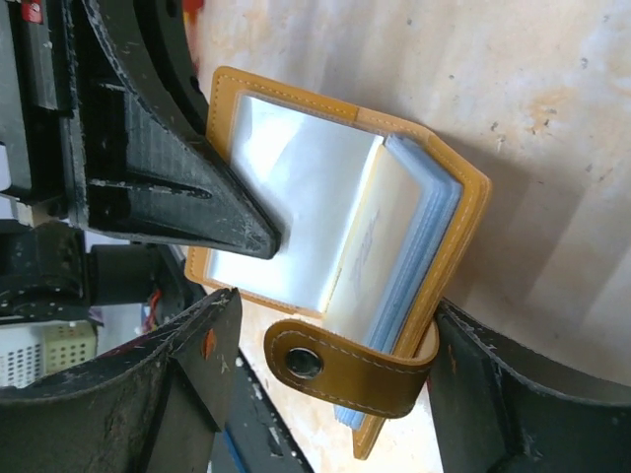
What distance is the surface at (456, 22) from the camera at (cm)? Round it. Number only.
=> 15
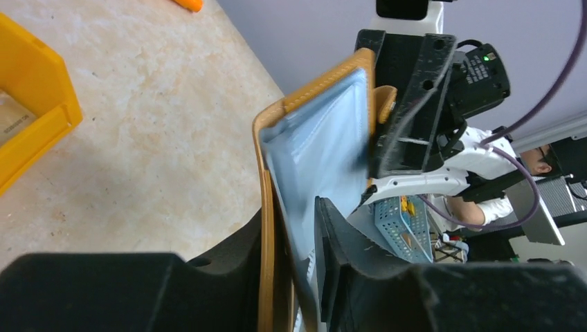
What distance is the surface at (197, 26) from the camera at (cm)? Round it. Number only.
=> 54
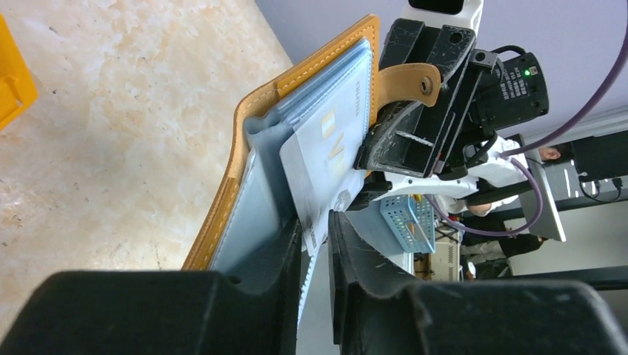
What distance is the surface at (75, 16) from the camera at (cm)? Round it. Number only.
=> 30
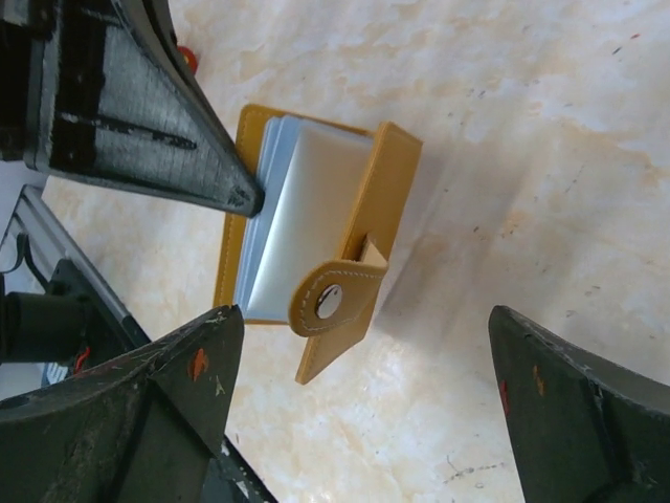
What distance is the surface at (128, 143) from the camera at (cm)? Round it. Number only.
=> 19
